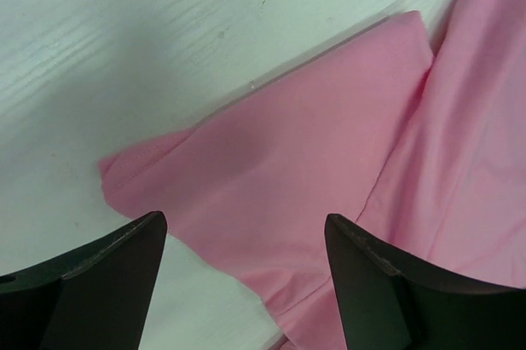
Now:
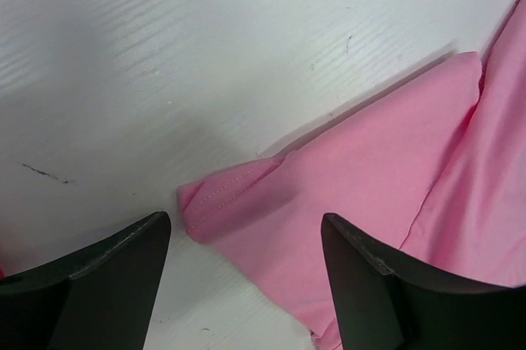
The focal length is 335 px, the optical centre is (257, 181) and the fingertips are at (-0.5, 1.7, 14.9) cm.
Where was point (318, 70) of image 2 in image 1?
[229, 37]
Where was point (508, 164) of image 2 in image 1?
[467, 133]
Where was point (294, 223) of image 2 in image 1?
[225, 191]
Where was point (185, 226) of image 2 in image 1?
[103, 193]
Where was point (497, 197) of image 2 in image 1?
[457, 169]
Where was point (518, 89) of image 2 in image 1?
[482, 50]
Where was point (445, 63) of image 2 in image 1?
[383, 24]
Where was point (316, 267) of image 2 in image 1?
[258, 236]
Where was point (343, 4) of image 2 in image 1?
out of view
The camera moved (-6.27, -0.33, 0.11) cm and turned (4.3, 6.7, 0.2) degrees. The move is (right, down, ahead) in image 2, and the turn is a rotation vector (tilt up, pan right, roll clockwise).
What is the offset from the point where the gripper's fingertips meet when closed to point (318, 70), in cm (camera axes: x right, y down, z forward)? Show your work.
Same point in image 1: (229, 37)
Lens distortion: small
Without the rotation = (229, 37) rotated by (-4.3, -6.7, -0.2) degrees = (190, 64)
Disparity in x = 190 - 318 = -128 px
Pixels from centre = 190 - 257 = -67 px
Depth = (focal length * move right - pixels from centre * move ahead) / disparity = (335 * (-6.27) - (-67) * 0.11) / (-128) = (-2100.45 - (-7.37)) / (-128) = -2093.08 / (-128) = 16.4 cm
Right of the camera = (x - centre x) * depth / focal length = (318 - 257) * 16.4 / 335 = 3.0 cm
Down from the camera = (y - centre y) * depth / focal length = (70 - 181) * 16.4 / 335 = -5.4 cm
From the fingertips = (right, down, depth) - fingertips = (3.0, -5.4, 16.4) - (-0.5, 1.7, 14.9) = (3.5, -7.1, 1.5) cm
Would closing now pinch that exact spot? no
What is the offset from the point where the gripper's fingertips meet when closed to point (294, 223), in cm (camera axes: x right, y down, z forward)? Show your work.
Same point in image 1: (225, 191)
Lens distortion: small
Without the rotation = (225, 191) rotated by (-4.3, -6.7, -0.2) degrees = (185, 217)
Disparity in x = 185 - 294 = -109 px
Pixels from centre = 185 - 257 = -72 px
Depth = (focal length * move right - pixels from centre * move ahead) / disparity = (335 * (-6.27) - (-72) * 0.11) / (-109) = (-2100.45 - (-7.92)) / (-109) = -2092.53 / (-109) = 19.2 cm
Right of the camera = (x - centre x) * depth / focal length = (294 - 257) * 19.2 / 335 = 2.1 cm
Down from the camera = (y - centre y) * depth / focal length = (223 - 181) * 19.2 / 335 = 2.4 cm
From the fingertips = (right, down, depth) - fingertips = (2.1, 2.4, 19.2) - (-0.5, 1.7, 14.9) = (2.6, 0.7, 4.3) cm
Would closing now pinch that exact spot? no
